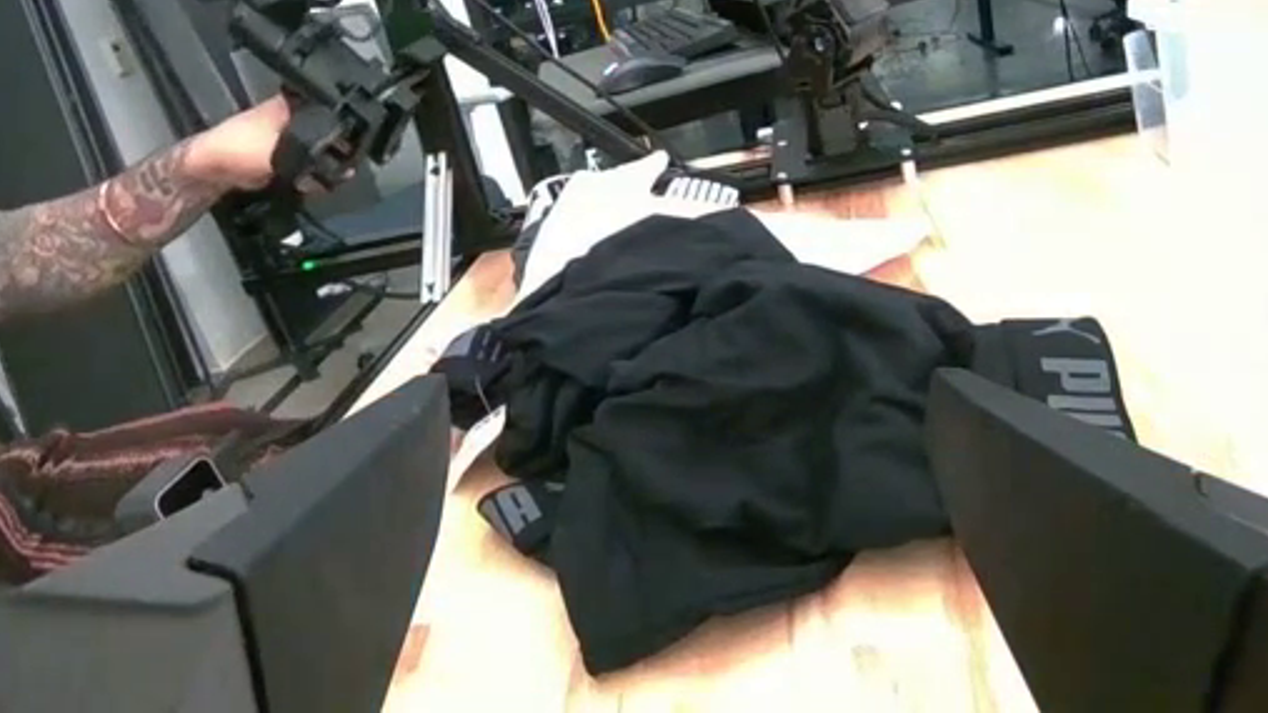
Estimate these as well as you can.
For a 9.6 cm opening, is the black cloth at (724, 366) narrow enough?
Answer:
no
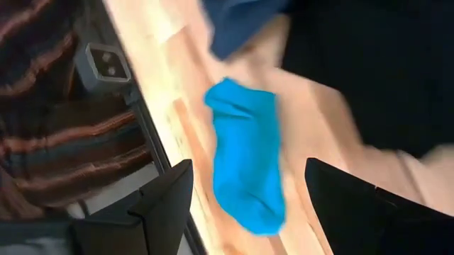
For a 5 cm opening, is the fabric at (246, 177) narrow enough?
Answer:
no
